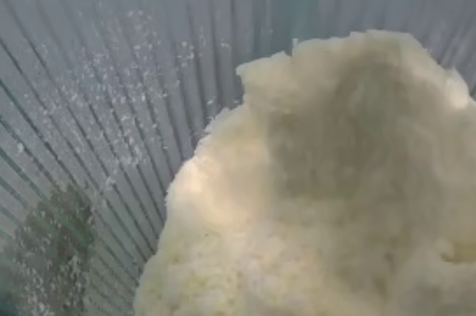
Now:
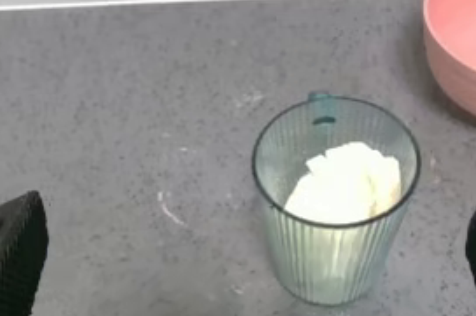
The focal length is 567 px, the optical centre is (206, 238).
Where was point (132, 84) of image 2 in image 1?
out of view
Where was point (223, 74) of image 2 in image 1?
out of view
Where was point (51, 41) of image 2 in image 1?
out of view
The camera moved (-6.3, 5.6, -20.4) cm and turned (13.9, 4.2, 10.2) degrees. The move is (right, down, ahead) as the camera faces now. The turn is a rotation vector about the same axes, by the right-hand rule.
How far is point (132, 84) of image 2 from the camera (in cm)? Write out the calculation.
Same point in image 1: out of view, so can't triangulate
Depth ≈ 49.9 cm
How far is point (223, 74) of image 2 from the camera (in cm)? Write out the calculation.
Same point in image 1: out of view, so can't triangulate
Depth ≈ 49.0 cm
